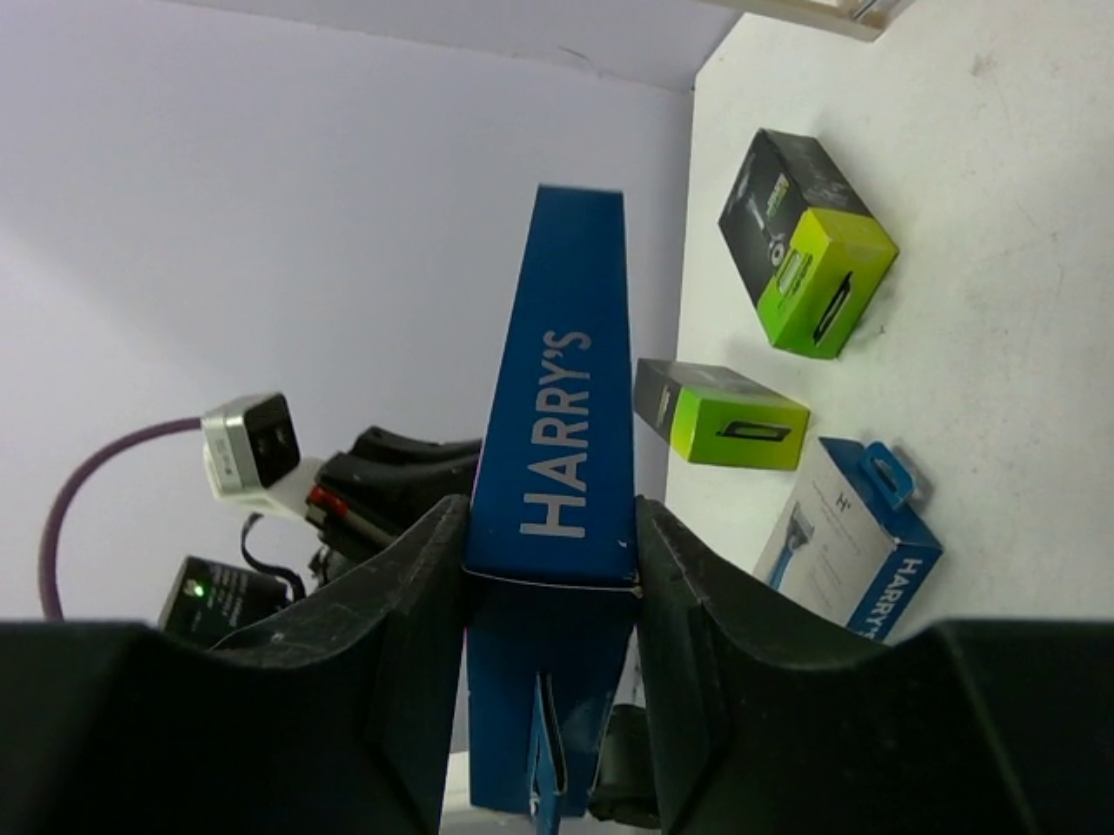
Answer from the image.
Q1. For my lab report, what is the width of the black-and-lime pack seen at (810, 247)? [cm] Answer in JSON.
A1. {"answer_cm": 10.7}

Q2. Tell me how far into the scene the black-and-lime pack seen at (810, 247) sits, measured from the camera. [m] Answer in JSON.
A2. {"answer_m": 0.487}

